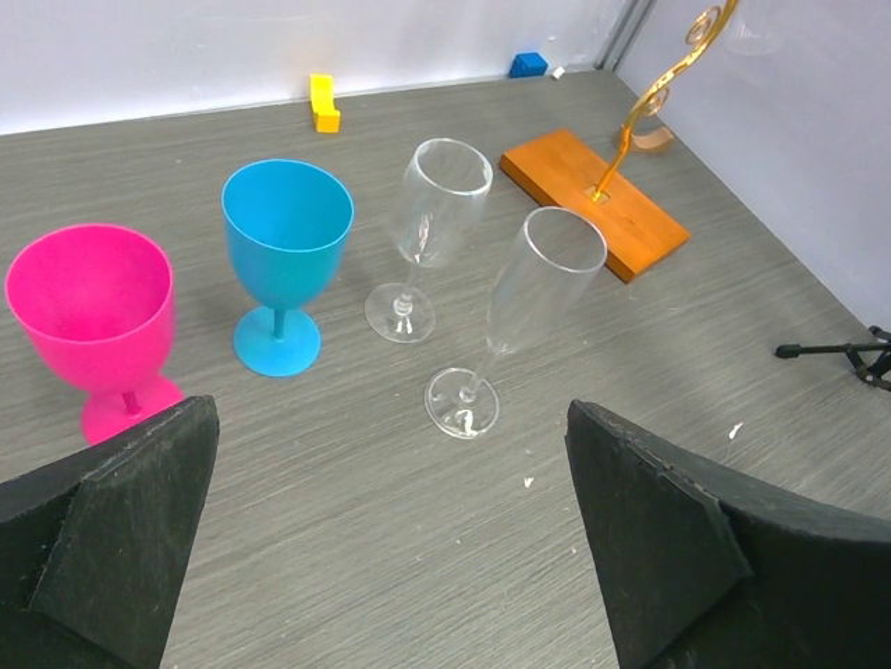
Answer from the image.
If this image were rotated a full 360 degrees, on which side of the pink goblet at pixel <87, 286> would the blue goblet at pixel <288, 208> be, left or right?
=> right
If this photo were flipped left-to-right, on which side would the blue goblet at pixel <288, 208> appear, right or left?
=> right
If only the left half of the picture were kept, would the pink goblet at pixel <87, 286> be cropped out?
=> no
